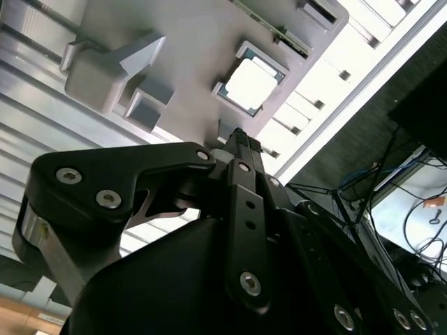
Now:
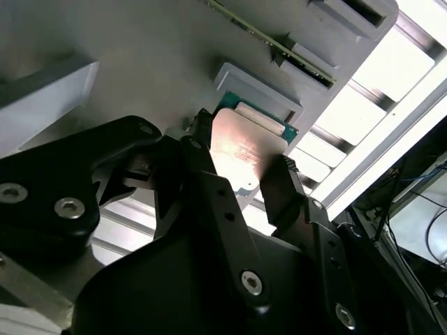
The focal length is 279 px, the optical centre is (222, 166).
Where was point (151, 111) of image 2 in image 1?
[194, 71]
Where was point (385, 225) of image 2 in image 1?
[367, 212]
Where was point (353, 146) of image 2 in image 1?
[324, 104]
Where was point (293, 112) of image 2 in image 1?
[284, 75]
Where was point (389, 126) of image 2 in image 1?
[346, 92]
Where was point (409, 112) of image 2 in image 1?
[359, 81]
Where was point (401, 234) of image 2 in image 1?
[381, 223]
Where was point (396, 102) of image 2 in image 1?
[351, 75]
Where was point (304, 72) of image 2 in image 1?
[292, 48]
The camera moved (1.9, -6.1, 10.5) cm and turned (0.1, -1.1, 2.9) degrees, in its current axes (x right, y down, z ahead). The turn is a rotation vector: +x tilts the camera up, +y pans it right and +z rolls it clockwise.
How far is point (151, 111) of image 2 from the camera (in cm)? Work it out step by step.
In image 1: (194, 71)
Lens distortion: small
Corrected for the turn = (194, 71) rotated by (-0.1, 1.1, -2.9) degrees = (195, 73)
Parallax in x = 195 − 151 = 44 px
Pixels from centre = 195 − 222 = -27 px
Depth = (focal length × move right − pixels from centre × move ahead) ÷ parallax = (279 × 1.9 − (-27) × 10.5) ÷ 44 = (530.1 − (-283.5)) ÷ 44 = 813.6 ÷ 44 = 18.5 cm
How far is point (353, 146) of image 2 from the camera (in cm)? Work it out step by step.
In image 1: (324, 104)
Lens distortion: small
Corrected for the turn = (324, 104) rotated by (-0.1, 1.1, -2.9) degrees = (327, 99)
Parallax in y = 99 − 146 = -47 px
Pixels from centre = 99 − 166 = -67 px
Depth = (focal length × move down − pixels from centre × move ahead) ÷ parallax = (279 × (-6.1) − (-67) × 10.5) ÷ (-47) = (-1701.9 − (-703.5)) ÷ (-47) = -998.4 ÷ (-47) = 21.2 cm
